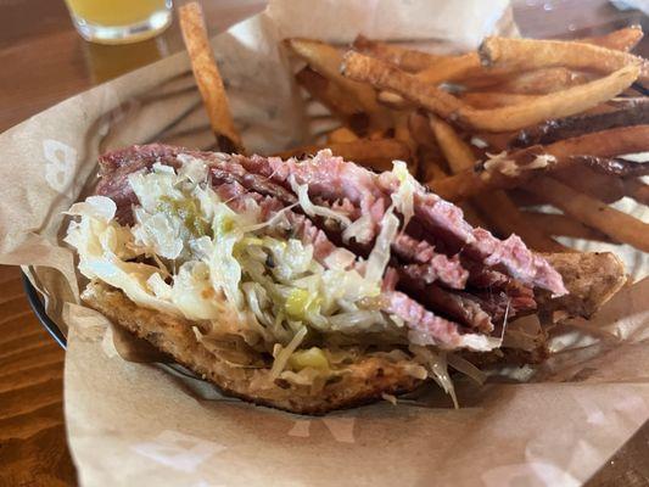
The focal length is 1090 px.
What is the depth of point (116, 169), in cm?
28.2
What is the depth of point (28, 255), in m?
0.290
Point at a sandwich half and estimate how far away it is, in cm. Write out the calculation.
Pixel: (309, 275)
Edges: (71, 236), (592, 309)
Size in the image = sqrt((592 - 71)**2 + (309 - 236)**2) = 526 px
True size ~ 12.5 cm
Depth = focal length * true size / size in the image = 1090 * 12.5 / 526 = 25.9 cm
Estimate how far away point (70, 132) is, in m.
0.323
